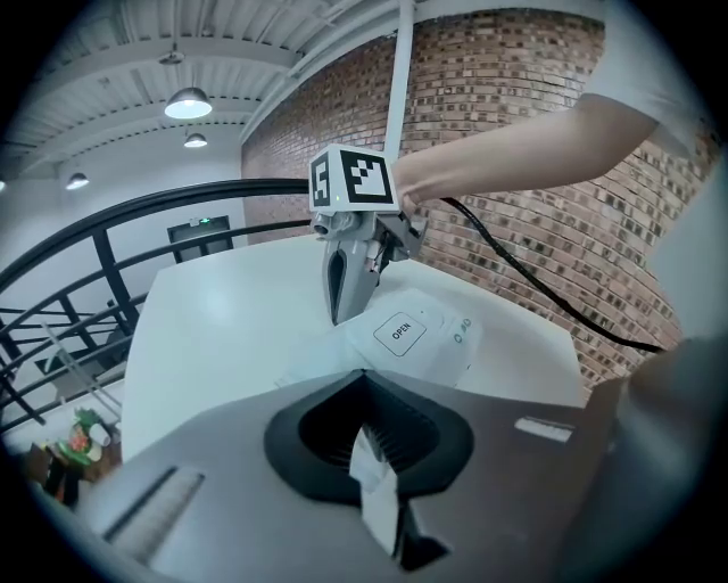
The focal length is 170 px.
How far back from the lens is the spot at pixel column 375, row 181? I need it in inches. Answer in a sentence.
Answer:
The range from the camera to the spot at pixel column 375, row 181 is 5.4 in.
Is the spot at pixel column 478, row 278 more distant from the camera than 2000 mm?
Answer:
no
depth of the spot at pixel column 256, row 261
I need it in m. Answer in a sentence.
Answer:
The depth of the spot at pixel column 256, row 261 is 0.385 m.
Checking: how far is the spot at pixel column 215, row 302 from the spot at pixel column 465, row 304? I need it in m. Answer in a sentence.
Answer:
Taking depth into account, the spot at pixel column 215, row 302 and the spot at pixel column 465, row 304 are 0.448 m apart.
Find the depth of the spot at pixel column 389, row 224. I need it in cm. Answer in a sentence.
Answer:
In camera coordinates, the spot at pixel column 389, row 224 has a depth of 15.4 cm.
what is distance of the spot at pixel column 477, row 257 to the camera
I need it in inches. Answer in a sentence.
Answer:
The distance between the lens and the spot at pixel column 477, row 257 is 34.9 in.
